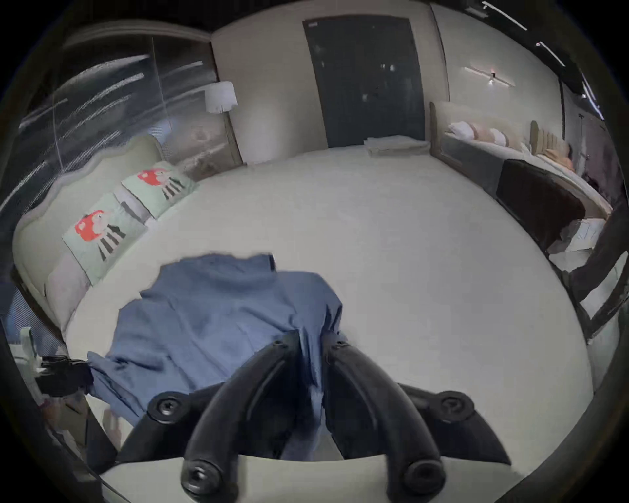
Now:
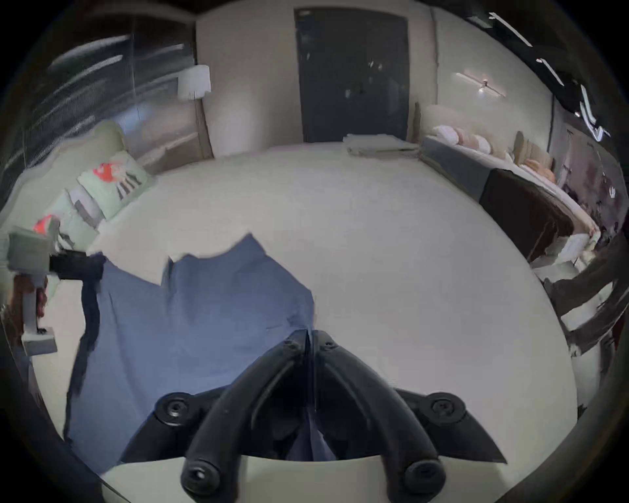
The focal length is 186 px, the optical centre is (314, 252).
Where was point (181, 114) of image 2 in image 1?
[210, 127]
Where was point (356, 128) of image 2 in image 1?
[376, 131]
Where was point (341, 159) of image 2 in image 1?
[363, 161]
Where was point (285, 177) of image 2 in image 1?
[319, 176]
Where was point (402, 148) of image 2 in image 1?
[414, 146]
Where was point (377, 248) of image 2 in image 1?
[390, 216]
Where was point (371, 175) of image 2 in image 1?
[388, 171]
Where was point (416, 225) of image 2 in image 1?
[421, 202]
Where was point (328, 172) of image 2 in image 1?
[353, 170]
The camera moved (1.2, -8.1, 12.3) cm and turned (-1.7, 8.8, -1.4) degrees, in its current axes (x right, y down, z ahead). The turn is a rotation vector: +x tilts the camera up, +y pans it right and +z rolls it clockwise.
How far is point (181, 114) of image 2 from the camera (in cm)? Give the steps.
In image 1: (210, 127)
Lens distortion: too large to triangulate
Estimated depth ≈ 147.8 cm
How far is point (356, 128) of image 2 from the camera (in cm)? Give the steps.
In image 1: (376, 131)
Lens distortion: too large to triangulate
Estimated depth ≈ 211.9 cm
